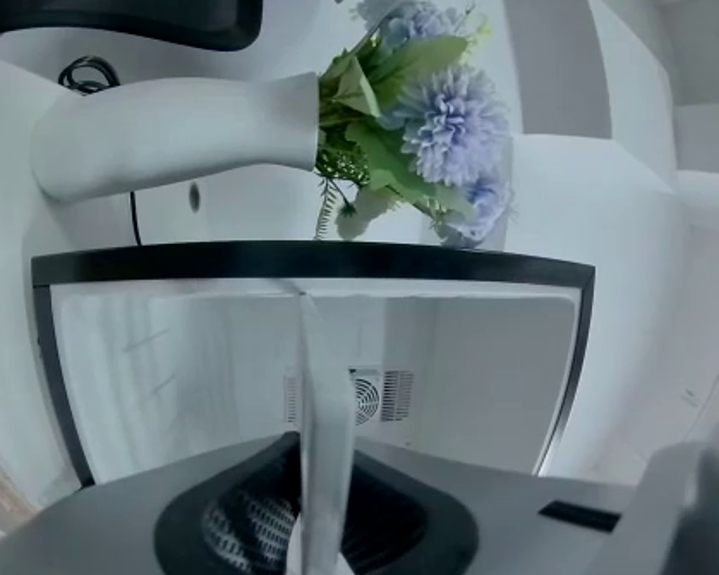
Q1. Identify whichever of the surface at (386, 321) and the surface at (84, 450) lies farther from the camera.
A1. surface at (386, 321)

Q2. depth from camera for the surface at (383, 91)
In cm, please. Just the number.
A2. 11.9

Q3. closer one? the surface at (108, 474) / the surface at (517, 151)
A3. surface at (108, 474)

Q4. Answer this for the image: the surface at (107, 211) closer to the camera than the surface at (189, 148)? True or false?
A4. False

